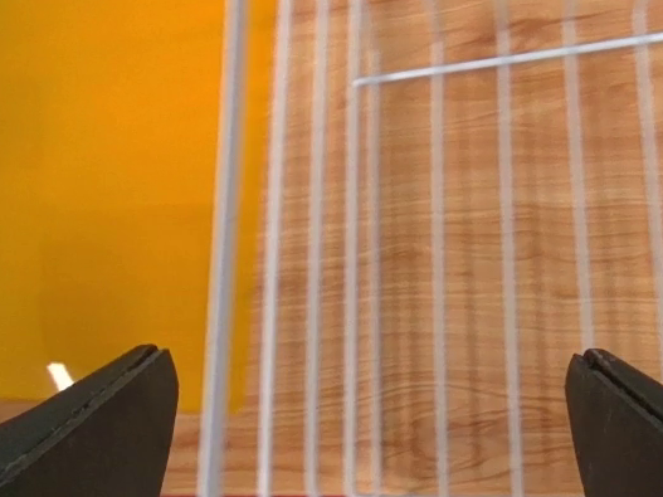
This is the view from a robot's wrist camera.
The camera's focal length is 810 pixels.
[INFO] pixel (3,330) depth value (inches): 17.8
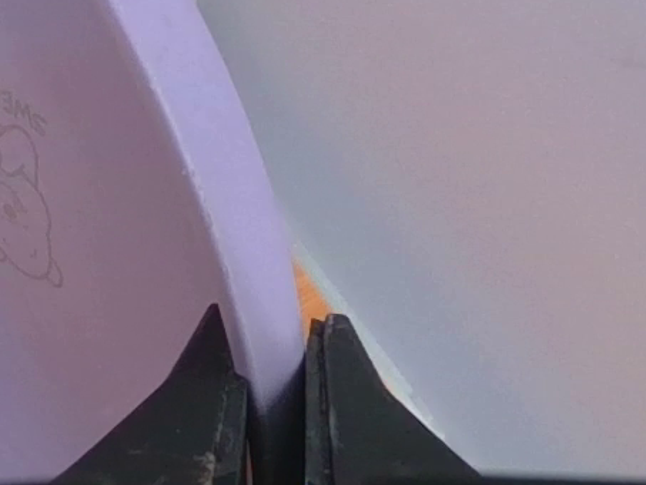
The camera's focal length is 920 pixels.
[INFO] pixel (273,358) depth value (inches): 4.3
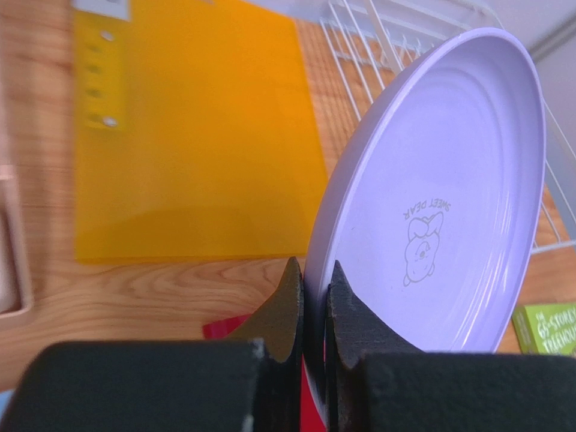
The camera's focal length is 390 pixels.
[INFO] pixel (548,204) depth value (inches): 25.5
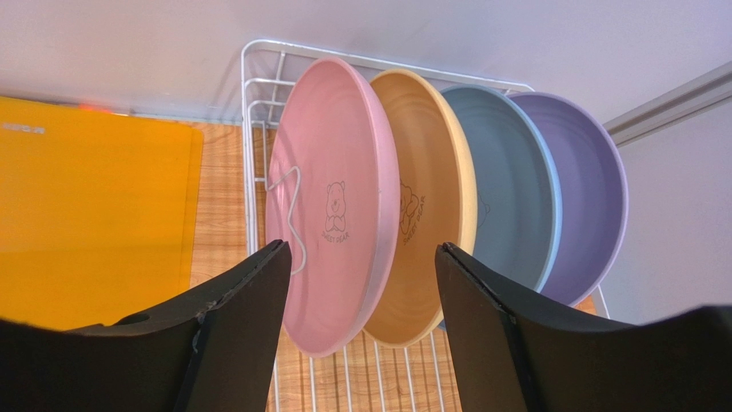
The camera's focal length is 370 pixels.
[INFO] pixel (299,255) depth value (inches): 10.8
